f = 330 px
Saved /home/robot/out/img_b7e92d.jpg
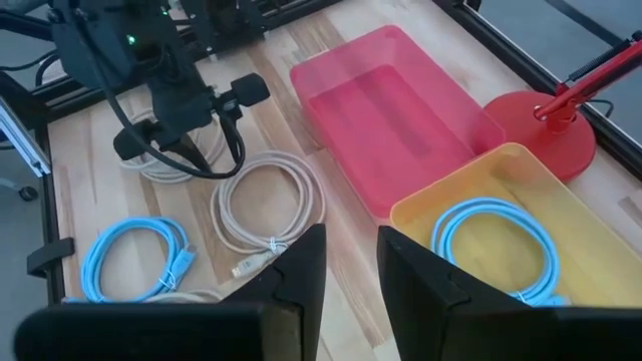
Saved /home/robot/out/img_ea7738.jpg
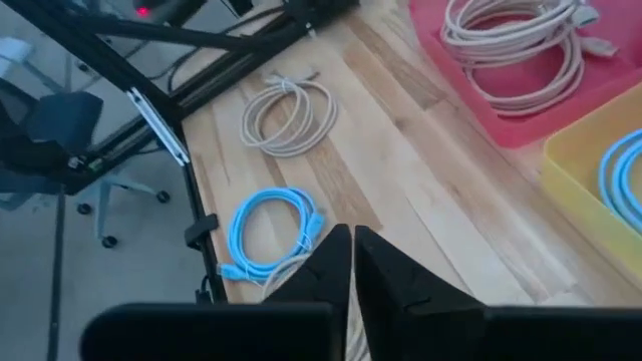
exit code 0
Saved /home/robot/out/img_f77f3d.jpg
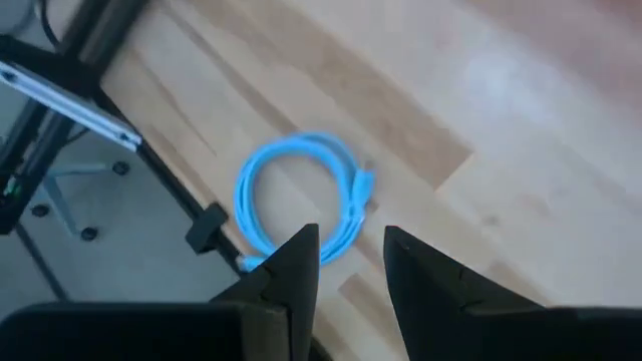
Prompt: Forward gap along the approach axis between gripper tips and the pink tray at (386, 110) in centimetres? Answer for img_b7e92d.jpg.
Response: Looks like 41.5 centimetres.

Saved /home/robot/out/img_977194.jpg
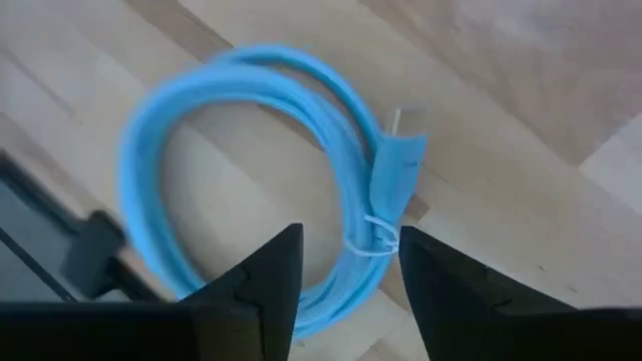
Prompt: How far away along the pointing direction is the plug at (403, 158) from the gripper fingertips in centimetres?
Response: Around 0.5 centimetres forward.

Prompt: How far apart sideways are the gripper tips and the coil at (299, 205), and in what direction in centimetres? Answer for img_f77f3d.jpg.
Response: About 3.4 centimetres to the left.

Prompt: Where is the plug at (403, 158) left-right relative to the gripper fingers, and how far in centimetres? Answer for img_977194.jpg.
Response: Best guess: 1.6 centimetres to the right.

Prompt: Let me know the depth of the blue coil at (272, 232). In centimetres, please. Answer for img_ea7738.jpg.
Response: 46.2 centimetres.

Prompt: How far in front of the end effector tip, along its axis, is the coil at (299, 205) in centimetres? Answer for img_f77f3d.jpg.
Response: Looks like 20.7 centimetres.

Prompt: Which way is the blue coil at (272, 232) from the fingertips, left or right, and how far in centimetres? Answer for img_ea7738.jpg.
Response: I'd say 8.1 centimetres to the left.

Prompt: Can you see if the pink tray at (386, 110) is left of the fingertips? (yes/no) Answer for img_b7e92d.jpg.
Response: No.

